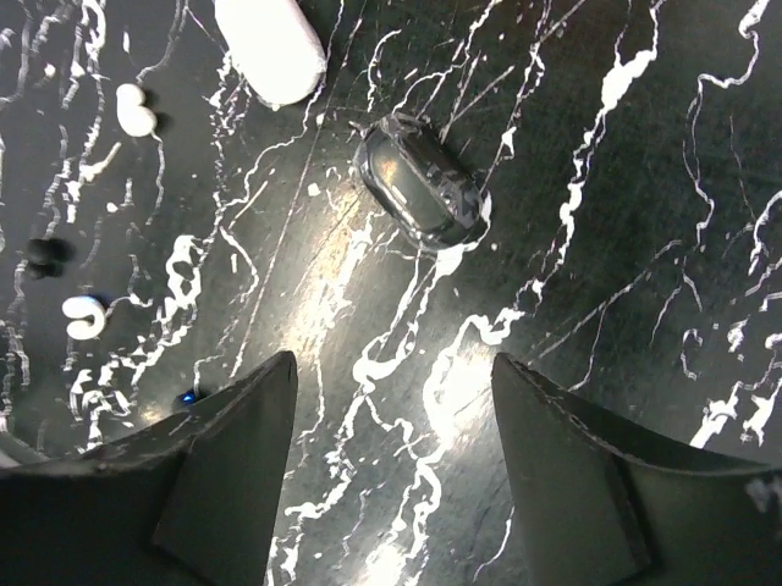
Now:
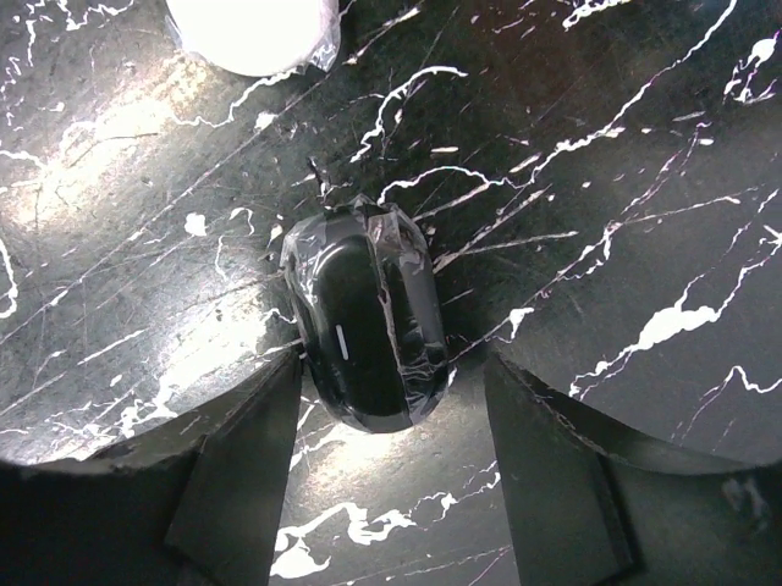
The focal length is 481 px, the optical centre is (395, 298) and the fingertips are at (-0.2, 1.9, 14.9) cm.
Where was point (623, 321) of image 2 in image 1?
[582, 98]
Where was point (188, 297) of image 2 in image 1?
[326, 228]
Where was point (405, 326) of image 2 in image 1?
[425, 167]
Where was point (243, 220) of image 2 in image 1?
[333, 174]
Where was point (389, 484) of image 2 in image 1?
[490, 292]
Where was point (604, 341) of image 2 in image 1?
[577, 119]
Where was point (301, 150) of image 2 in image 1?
[343, 122]
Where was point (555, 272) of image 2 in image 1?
[515, 97]
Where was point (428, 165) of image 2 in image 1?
[407, 87]
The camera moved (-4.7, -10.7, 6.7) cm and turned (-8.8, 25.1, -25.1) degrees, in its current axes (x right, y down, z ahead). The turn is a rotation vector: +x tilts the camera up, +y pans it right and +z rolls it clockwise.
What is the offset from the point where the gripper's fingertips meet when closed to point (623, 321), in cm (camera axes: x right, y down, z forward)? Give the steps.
Same point in image 1: (582, 98)
Lens distortion: small
Without the rotation = (582, 98) rotated by (8.8, -25.1, 25.1) degrees = (452, 86)
Shift in y = 86 - 321 = -235 px
Pixels from centre = 86 - 298 = -212 px
Depth = (focal length · move down - pixels from centre · move ahead) / shift = (481 · (-10.7) - (-212) · 6.7) / (-235) = (-5146.7 - (-1420.4)) / (-235) = -3726.3 / (-235) = 15.9 cm
Right of the camera = (x - centre x) · depth / focal length = (623 - 395) · 15.9 / 481 = 7.5 cm
Down from the camera = (y - centre y) · depth / focal length = (321 - 298) · 15.9 / 481 = 0.8 cm
From the fingertips = (right, down, depth) - fingertips = (7.5, 0.8, 15.9) - (-0.2, 1.9, 14.9) = (7.7, -1.1, 1.0) cm
If I closed now, would that point be between the fingertips? no
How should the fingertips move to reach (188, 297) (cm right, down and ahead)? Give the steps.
Same point in image 1: (326, 228)
Lens distortion: small
Without the rotation = (326, 228) rotated by (8.8, -25.1, 25.1) degrees = (145, 53)
Shift in y = 53 - 297 = -244 px
Pixels from centre = 53 - 298 = -245 px
Depth = (focal length · move down - pixels from centre · move ahead) / shift = (481 · (-10.7) - (-245) · 6.7) / (-244) = (-5146.7 - (-1641.5)) / (-244) = -3505.2 / (-244) = 14.4 cm
Right of the camera = (x - centre x) · depth / focal length = (188 - 395) · 14.4 / 481 = -6.2 cm
Down from the camera = (y - centre y) · depth / focal length = (297 - 298) · 14.4 / 481 = 0.0 cm
From the fingertips = (right, down, depth) - fingertips = (-6.2, 0.0, 14.4) - (-0.2, 1.9, 14.9) = (-6.0, -1.9, -0.5) cm
If I closed now, would that point be between the fingertips? no
